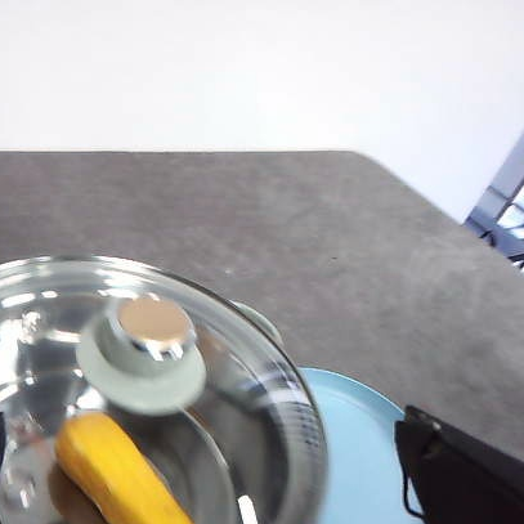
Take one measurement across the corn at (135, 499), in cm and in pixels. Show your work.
Physical size ≈ 4.1 cm
Endpoints: (107, 522), (162, 479)
Apparent size = √((162 - 107)² + (522 - 479)²) = 70 px
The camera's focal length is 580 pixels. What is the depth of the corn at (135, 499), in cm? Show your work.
Distance from the camera = focal length · physical size / apparent size = 580 · 4.1 / 70 = 34.0 cm
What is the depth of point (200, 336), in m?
0.416
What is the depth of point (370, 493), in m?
0.504
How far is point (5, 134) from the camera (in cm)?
75.4
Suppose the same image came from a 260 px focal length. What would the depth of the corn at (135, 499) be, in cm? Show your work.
Distance from the camera = focal length · physical size / apparent size = 260 · 4.1 / 70 = 15.2 cm
